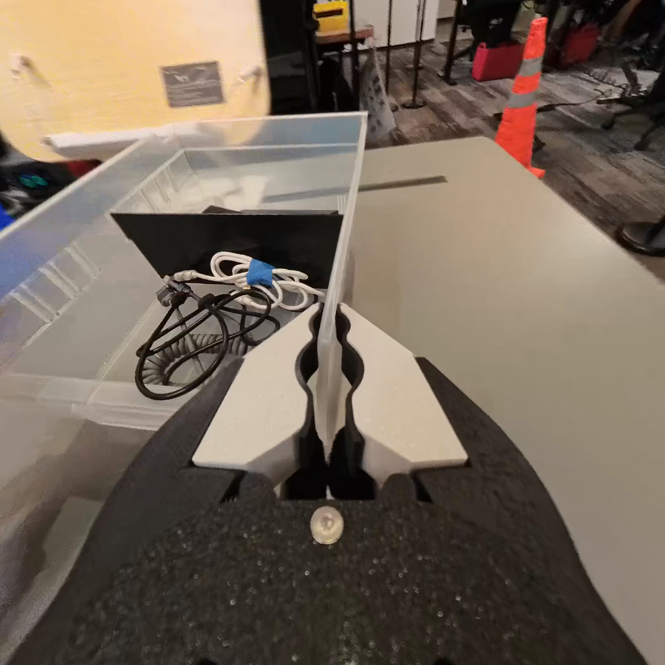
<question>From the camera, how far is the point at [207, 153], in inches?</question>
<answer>Approximately 12.6 inches</answer>
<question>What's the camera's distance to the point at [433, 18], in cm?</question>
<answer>Approximately 439.4 centimeters</answer>
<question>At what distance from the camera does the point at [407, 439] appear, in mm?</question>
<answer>Approximately 68 millimeters</answer>
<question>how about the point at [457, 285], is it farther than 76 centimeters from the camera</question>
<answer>No</answer>
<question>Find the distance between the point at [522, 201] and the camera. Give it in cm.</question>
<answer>Approximately 40.3 centimeters</answer>
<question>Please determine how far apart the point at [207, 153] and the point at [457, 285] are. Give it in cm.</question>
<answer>Approximately 32.1 centimeters</answer>
